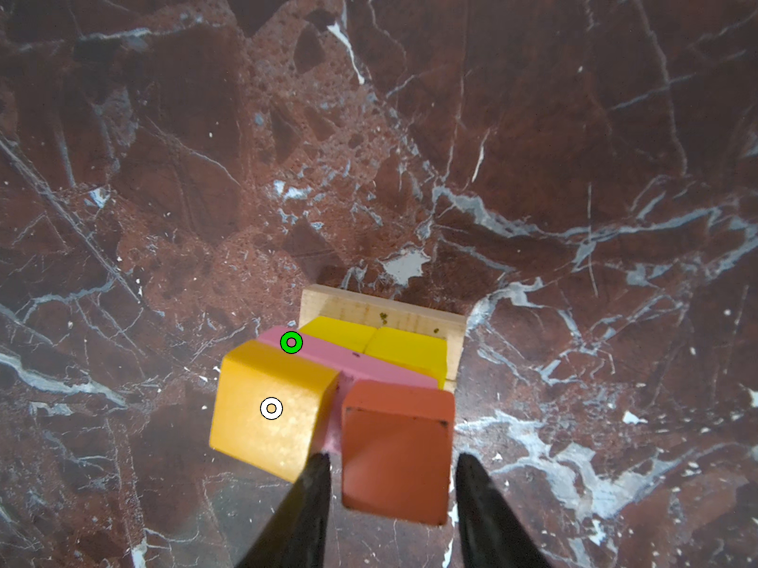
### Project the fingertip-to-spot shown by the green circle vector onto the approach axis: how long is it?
The spot shown by the green circle is 2.6 cm ahead.

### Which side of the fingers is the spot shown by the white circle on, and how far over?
About 3.1 cm to the left, I think.

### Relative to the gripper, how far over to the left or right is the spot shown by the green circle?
It comes to 3.1 cm to the left.

